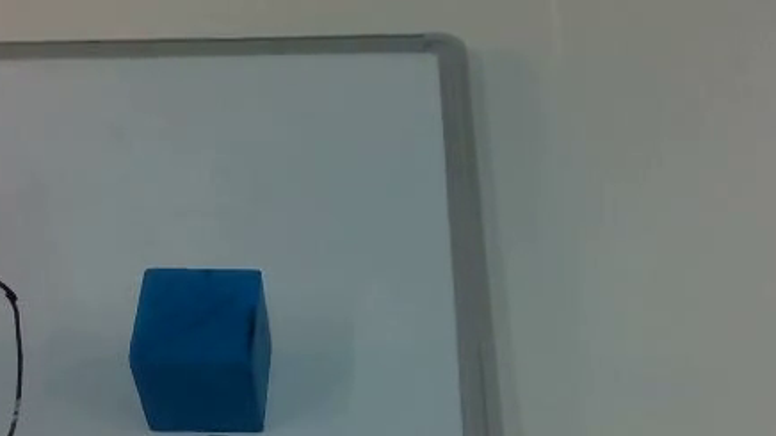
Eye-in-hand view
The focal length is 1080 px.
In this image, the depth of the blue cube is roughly 41.4 cm.
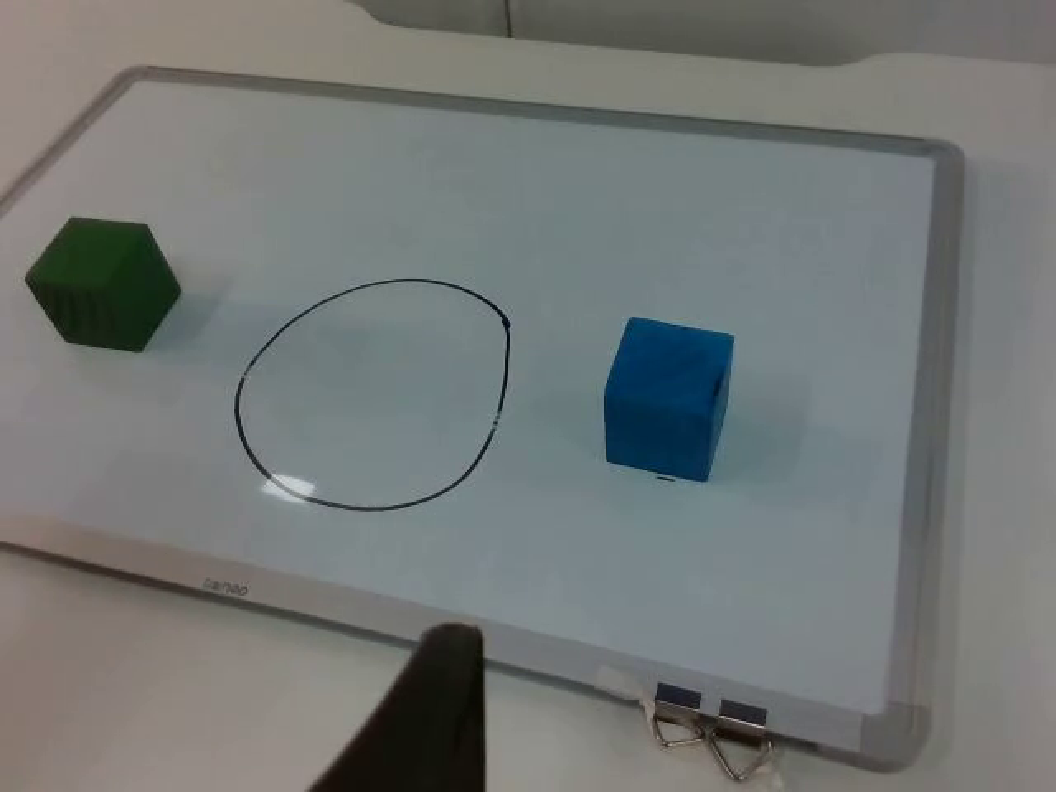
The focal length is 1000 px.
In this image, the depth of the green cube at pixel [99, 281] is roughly 51.1 cm.
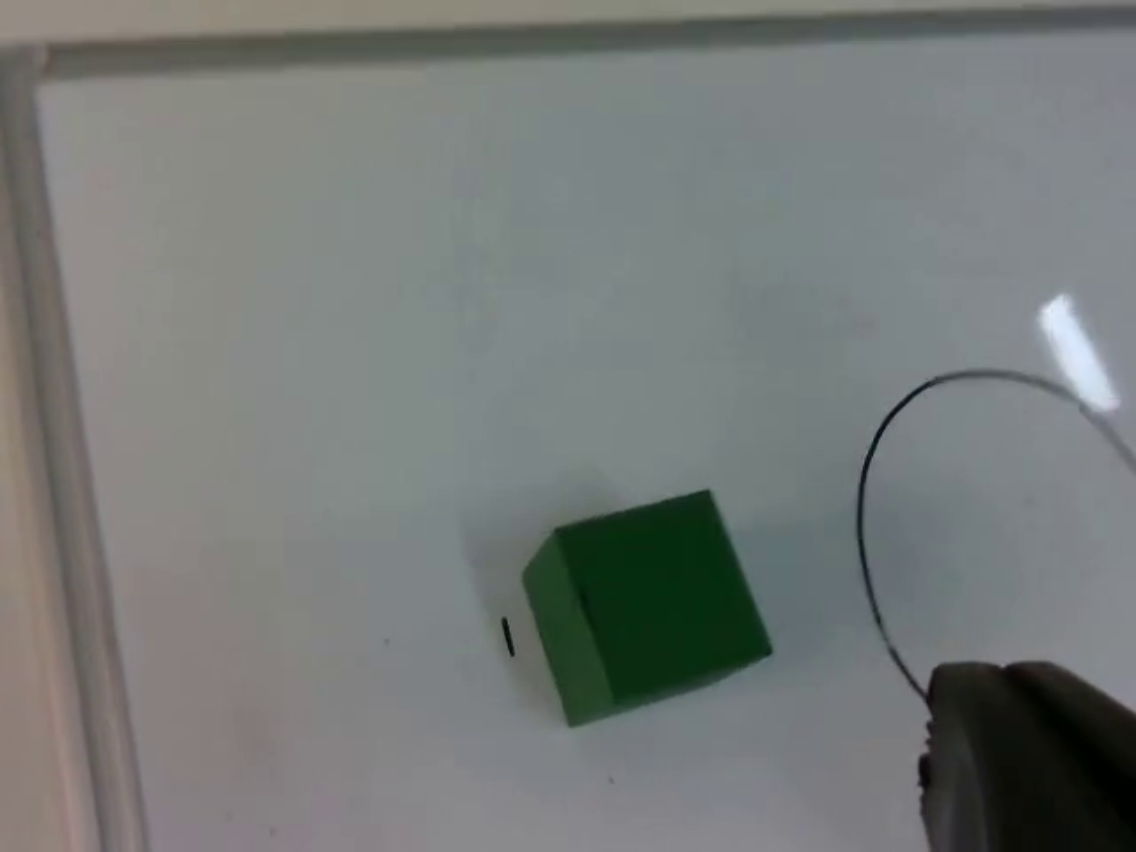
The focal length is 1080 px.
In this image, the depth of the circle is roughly 37.8 cm.
